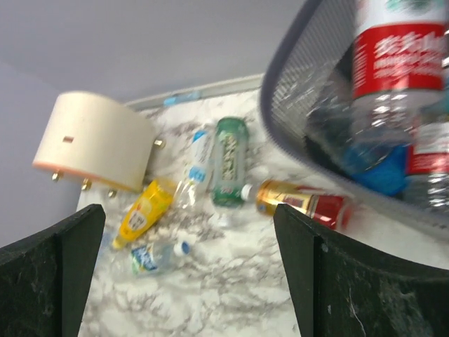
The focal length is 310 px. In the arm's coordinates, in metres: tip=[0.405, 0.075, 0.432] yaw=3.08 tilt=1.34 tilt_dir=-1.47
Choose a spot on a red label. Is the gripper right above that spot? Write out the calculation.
Red label: at (398, 49)
Where the gripper would land: (354, 269)
Error right in the picture ≈ 0.113 m
Error up in the picture ≈ 0.125 m
Picture right, in the arm's axes = (cos(yaw), sin(yaw)) = (cos(3.08), sin(3.08)) = (-0.998, 0.062)
Picture up, in the arm's axes = (-sin(yaw), cos(yaw)) = (-0.062, -0.998)
Move = error right × picture right + error up × picture up = 0.113 × (-0.998, 0.062) + 0.125 × (-0.062, -0.998) = (-0.121, -0.118) m
New position = tip + move = (0.405, 0.075) + (-0.121, -0.118) = (0.284, -0.043) m
Distance to move = √((-0.121)² + (-0.118)²) = 0.169 m
Lined up (within 0.02 m)? 0.169 ≥ 0.02, so no
